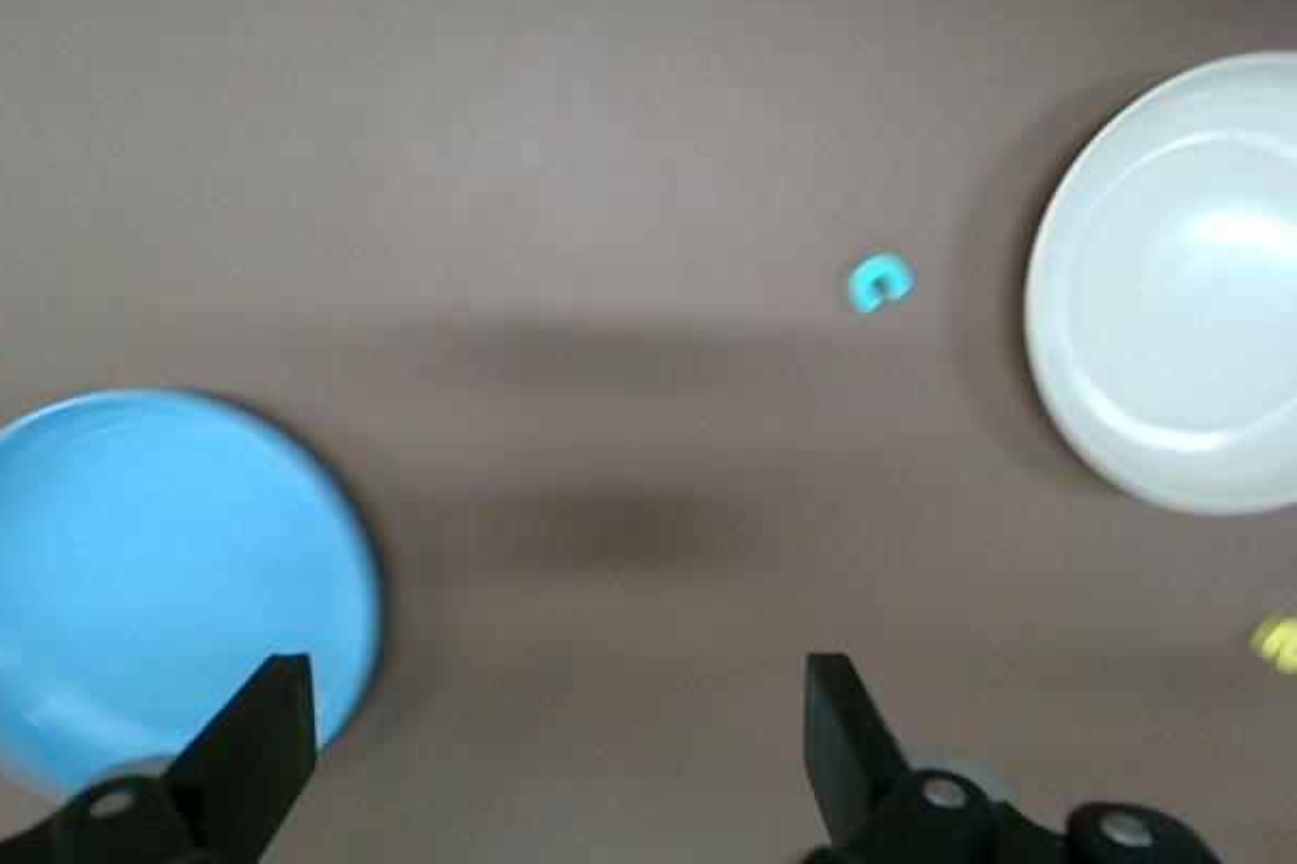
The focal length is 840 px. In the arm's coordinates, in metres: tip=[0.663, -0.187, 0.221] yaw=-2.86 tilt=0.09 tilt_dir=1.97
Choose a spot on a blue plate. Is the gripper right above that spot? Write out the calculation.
Blue plate: at (130, 546)
Spot straight below the gripper: (587, 405)
Gap right in the image ~ -0.215 m
Gap up in the image ~ -0.062 m
Image right, in the arm's axes = (cos(yaw), sin(yaw)) = (cos(-2.86), sin(-2.86)) = (-0.961, -0.278)
Image up, in the arm's axes = (-sin(yaw), cos(yaw)) = (0.278, -0.961)
Move = gap right * image right + gap up * image up = -0.215 * (-0.961, -0.278) + (-0.062) * (0.278, -0.961) = (0.189, 0.119) m
Goal = tip + move = (0.663, -0.187) + (0.189, 0.119) = (0.852, -0.068) m
Length of the move = sqrt(0.189**2 + 0.119**2) = 0.223 m
Lined up (within 0.02 m)? 0.223 >= 0.02, so no
